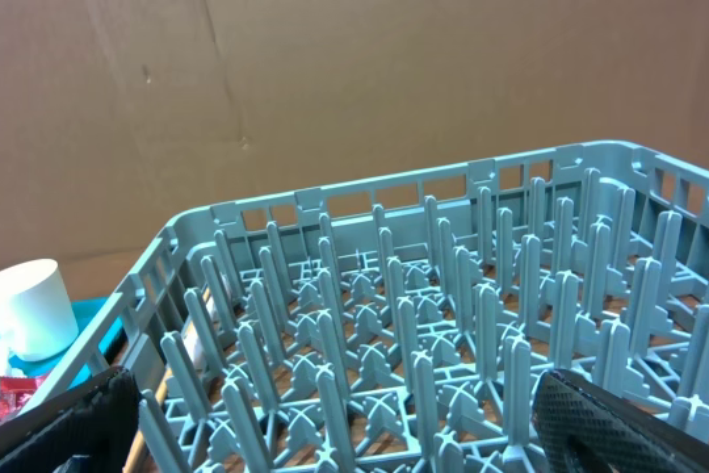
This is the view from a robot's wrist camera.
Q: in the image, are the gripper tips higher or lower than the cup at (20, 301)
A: Lower
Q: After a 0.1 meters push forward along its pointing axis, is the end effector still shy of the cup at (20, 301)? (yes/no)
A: Yes
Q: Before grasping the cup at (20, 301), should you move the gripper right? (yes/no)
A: No
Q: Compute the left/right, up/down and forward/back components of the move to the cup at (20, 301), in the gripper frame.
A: 0.290 meters left, 0.144 meters down and 0.251 meters forward
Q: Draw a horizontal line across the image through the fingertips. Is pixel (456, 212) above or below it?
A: Above
